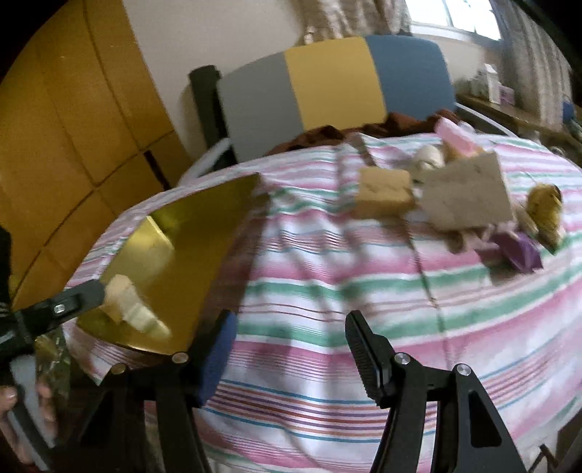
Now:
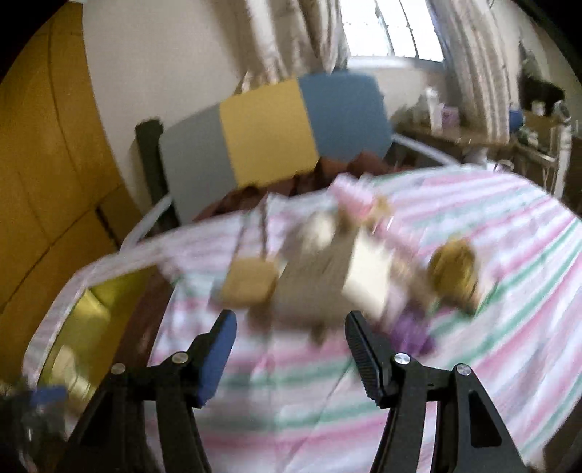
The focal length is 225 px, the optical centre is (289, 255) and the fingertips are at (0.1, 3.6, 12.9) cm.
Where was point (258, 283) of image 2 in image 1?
[397, 190]
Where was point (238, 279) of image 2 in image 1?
[374, 186]
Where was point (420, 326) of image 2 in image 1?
[532, 242]
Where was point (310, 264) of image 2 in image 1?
[457, 172]
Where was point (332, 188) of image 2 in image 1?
[437, 128]
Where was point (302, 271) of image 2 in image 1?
[449, 177]
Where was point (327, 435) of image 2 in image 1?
[486, 330]
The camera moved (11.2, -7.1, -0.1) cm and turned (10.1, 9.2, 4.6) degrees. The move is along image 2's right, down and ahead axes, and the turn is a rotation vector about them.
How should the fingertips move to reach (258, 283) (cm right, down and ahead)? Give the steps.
Match in image 1: (397, 190)
Lens distortion: too large to triangulate
Depth by eye ≈ 25.2 cm
Right of the camera = (x - centre x) * depth / focal length = (258 - 289) * 25.2 / 225 = -3.5 cm
Down from the camera = (y - centre y) * depth / focal length = (283 - 255) * 25.2 / 225 = 3.1 cm
From the fingertips = (right, down, depth) - fingertips = (-3.5, 3.1, 25.2) - (0.1, 3.6, 12.9) = (-3.6, -0.5, 12.3) cm
Between the fingers? no
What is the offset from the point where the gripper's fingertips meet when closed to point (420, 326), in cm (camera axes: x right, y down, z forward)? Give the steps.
Match in image 1: (532, 242)
Lens distortion: too large to triangulate
Depth by eye ≈ 16.7 cm
Right of the camera ≈ 11.6 cm
Down from the camera ≈ 6.3 cm
From the fingertips = (right, down, depth) - fingertips = (11.6, 6.3, 16.7) - (0.1, 3.6, 12.9) = (11.5, 2.7, 3.8) cm
Between the fingers? no
